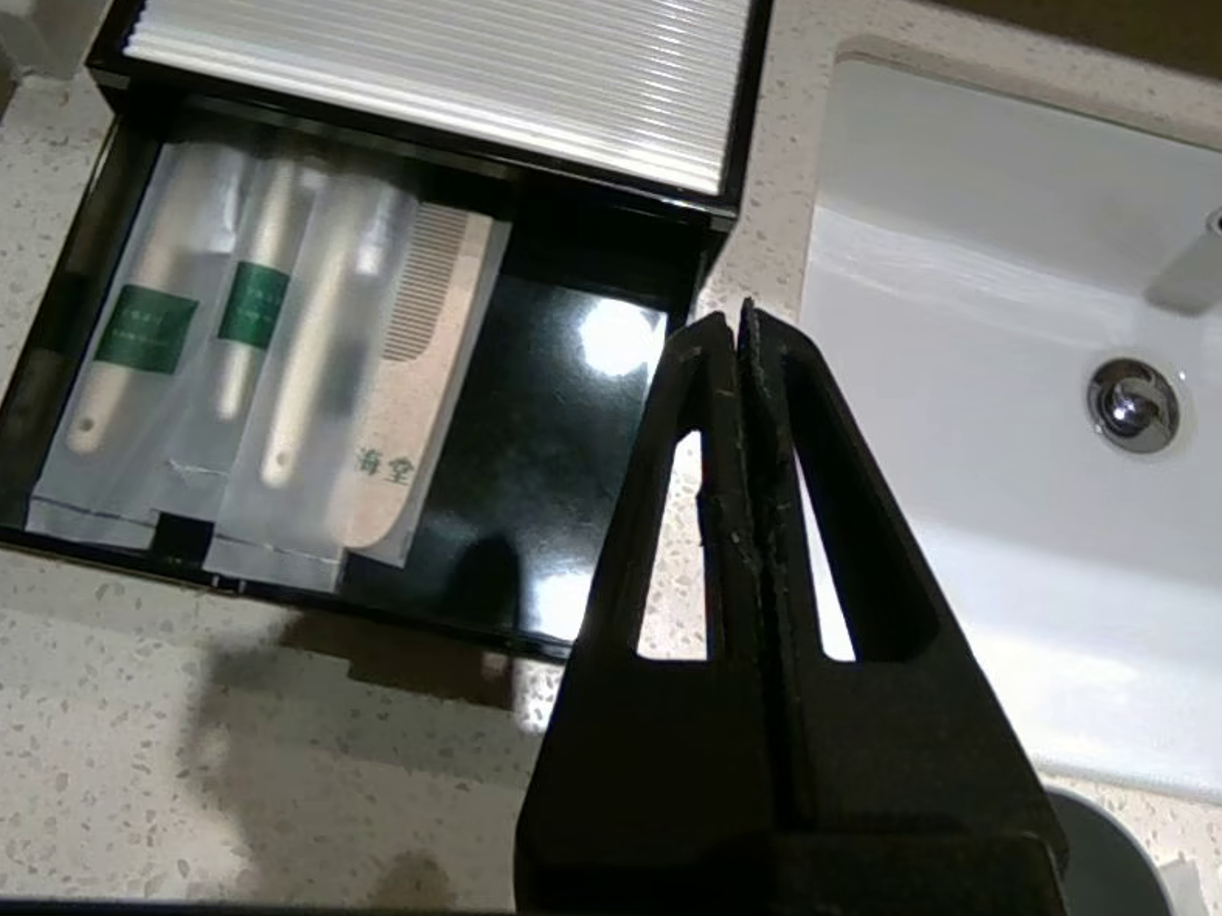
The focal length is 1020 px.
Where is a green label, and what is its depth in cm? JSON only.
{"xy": [145, 334], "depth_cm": 34.0}
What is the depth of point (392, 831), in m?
0.324
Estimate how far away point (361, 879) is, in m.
0.319
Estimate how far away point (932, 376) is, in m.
0.565
